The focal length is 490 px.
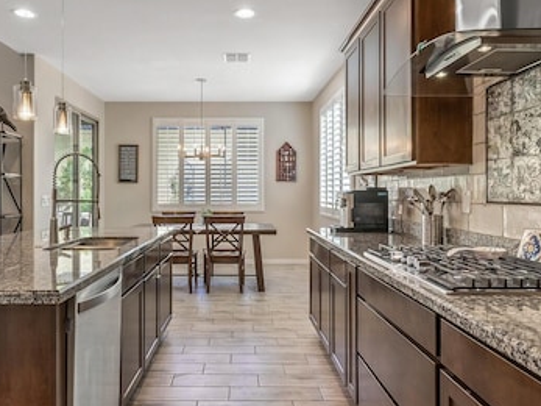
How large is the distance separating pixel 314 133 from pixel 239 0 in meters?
4.40

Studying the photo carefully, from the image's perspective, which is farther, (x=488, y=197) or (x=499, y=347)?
(x=488, y=197)

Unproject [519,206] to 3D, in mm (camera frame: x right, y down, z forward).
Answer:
(1082, 14, 2223)

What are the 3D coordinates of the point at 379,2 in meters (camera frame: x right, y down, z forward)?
(0.65, -1.20, 2.98)

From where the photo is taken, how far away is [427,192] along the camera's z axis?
3081 millimetres

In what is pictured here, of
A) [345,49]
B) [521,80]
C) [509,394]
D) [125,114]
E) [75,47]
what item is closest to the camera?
[509,394]

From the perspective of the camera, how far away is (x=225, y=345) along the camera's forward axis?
12.4 feet

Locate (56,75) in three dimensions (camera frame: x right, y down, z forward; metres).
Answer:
(-2.65, -1.58, 5.92)

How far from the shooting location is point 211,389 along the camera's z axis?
9.72ft

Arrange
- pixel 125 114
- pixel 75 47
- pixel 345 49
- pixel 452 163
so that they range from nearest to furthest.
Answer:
pixel 452 163
pixel 345 49
pixel 75 47
pixel 125 114

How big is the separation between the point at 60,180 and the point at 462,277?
6136mm

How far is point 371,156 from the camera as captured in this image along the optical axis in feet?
10.7

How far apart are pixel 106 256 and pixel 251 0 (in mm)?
2484

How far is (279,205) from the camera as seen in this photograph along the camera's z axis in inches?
324

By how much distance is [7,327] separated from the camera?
1.52 metres

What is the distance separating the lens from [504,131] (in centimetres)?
232

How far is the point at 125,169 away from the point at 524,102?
6.90m

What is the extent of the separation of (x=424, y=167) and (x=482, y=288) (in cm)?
161

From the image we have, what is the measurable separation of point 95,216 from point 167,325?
389cm

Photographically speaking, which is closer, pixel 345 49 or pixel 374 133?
pixel 374 133

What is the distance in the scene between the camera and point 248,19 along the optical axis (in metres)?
4.25

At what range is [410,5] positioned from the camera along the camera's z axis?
8.22 ft
